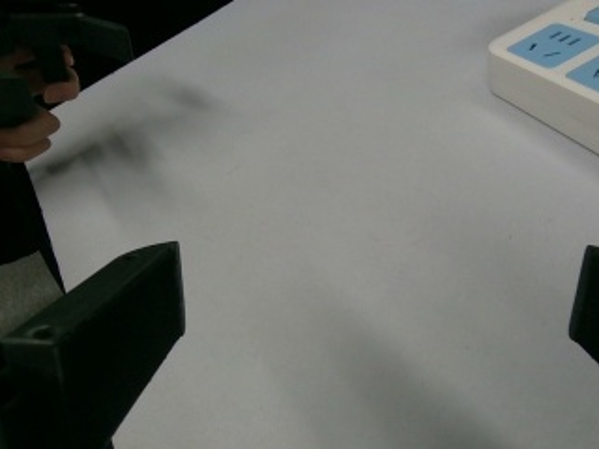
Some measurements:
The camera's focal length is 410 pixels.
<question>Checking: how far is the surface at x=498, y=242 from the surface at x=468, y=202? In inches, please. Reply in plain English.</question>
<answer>1.1 inches</answer>
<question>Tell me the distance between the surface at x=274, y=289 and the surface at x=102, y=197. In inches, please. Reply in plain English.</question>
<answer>The distance is about 7.8 inches.</answer>
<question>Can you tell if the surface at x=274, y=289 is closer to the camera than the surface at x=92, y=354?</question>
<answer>No.</answer>
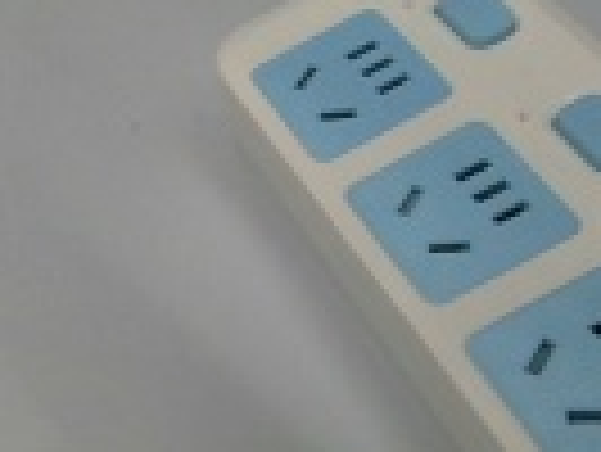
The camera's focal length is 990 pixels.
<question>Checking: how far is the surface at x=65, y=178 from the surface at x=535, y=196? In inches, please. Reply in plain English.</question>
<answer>4.8 inches</answer>
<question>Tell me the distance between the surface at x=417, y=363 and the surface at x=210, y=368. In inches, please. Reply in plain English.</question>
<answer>The distance is about 1.9 inches.</answer>
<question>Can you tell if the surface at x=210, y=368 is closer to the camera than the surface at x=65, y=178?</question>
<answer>Yes.</answer>
